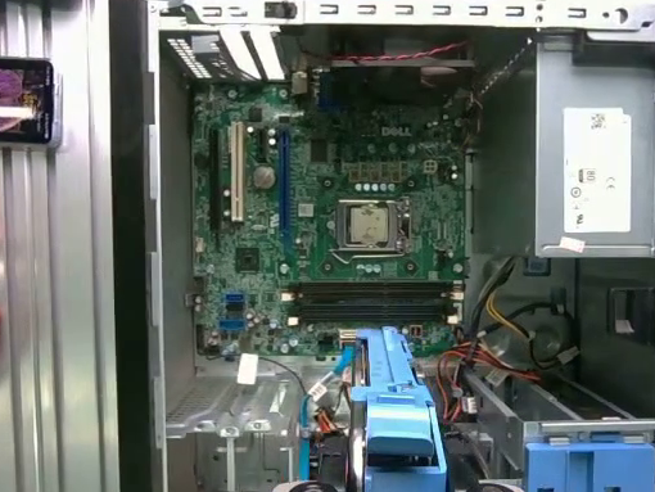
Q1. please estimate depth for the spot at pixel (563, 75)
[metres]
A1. About 0.314 m.

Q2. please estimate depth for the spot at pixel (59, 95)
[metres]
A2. About 0.473 m.

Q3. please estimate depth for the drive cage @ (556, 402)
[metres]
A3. About 0.370 m.

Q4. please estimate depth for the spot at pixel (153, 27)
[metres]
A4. About 0.309 m.

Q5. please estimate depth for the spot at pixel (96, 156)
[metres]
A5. About 0.478 m.

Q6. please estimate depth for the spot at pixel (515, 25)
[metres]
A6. About 0.299 m.

